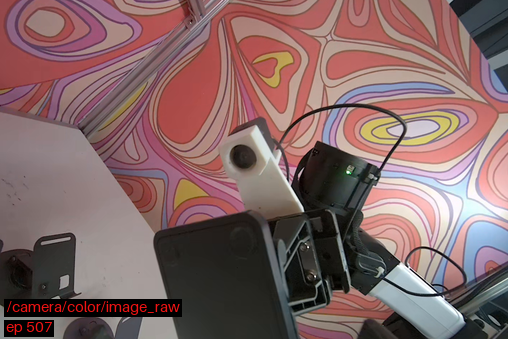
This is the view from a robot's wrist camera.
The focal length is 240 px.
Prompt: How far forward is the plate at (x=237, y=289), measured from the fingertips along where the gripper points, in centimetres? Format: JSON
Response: {"answer_cm": 2.3}

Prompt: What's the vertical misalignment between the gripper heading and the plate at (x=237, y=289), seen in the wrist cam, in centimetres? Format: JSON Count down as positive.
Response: {"down_cm": -0.1}

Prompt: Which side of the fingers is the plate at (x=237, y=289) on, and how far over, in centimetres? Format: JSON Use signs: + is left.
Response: {"left_cm": -0.6}

